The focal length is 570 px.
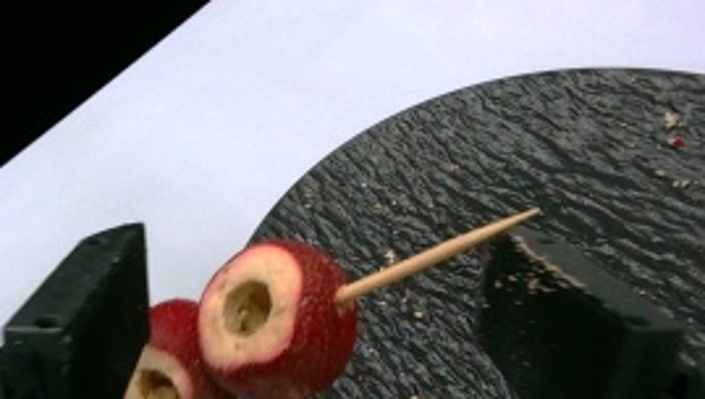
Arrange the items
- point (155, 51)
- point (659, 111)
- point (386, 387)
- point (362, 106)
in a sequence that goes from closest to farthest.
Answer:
point (386, 387) → point (659, 111) → point (362, 106) → point (155, 51)

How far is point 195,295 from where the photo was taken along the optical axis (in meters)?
0.26

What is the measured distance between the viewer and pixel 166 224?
0.989 feet

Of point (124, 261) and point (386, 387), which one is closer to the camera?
point (124, 261)

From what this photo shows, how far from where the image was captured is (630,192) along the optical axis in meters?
0.20

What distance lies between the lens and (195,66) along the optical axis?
42.2 centimetres

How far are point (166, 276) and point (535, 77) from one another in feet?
0.62

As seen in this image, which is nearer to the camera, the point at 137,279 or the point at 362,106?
the point at 137,279

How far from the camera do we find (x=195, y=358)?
108mm

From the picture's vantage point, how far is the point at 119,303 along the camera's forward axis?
0.08 m

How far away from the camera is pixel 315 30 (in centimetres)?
39.5

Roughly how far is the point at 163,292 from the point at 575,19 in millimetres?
243

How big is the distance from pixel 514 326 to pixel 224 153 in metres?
0.26

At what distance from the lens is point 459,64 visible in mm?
311

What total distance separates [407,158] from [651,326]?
6.84 inches

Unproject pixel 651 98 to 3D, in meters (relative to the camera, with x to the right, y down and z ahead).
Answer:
(0.104, -0.035, 0.218)

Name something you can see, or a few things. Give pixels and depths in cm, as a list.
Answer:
- plate (640, 182): 20.2 cm

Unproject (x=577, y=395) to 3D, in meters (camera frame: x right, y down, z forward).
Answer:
(0.031, 0.027, 0.082)
